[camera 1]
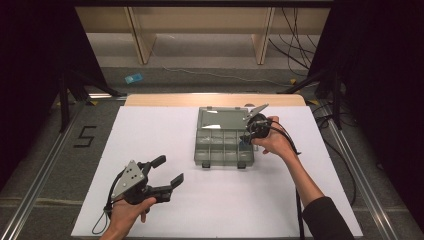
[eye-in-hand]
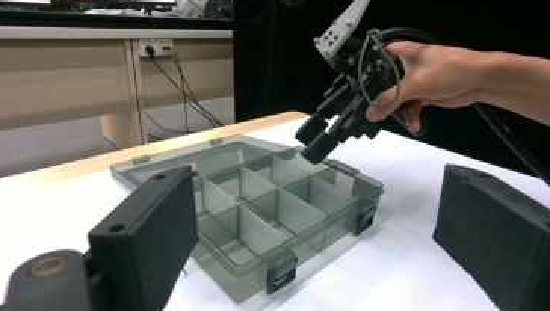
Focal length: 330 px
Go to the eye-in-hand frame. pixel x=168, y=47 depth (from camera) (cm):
119.8
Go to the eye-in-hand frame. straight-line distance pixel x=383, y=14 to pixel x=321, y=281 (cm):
78.2
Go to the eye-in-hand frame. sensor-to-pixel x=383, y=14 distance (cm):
84.4
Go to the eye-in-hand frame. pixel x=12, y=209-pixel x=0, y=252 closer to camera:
pixel x=0, y=252
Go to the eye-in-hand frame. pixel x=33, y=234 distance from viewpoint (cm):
31.0
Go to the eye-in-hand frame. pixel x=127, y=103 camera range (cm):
118.3
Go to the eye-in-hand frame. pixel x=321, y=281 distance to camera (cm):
27.2
